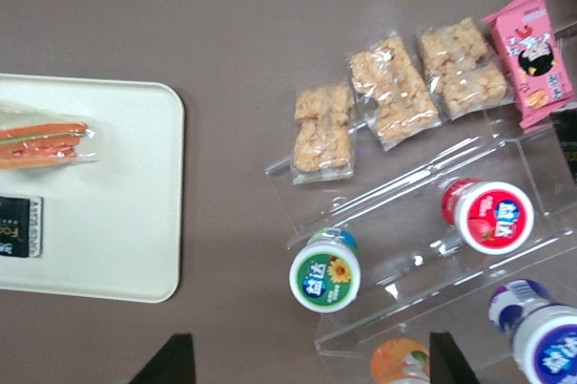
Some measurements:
### Suppose the packet at (527,45) moved straight down the image without any sideways drift. Would it end up in the right half of the frame?
yes

### Suppose a fan blew on the packet at (527,45) from the side that faces away from the centre of the picture. Which way would it get pushed, left or right?
left

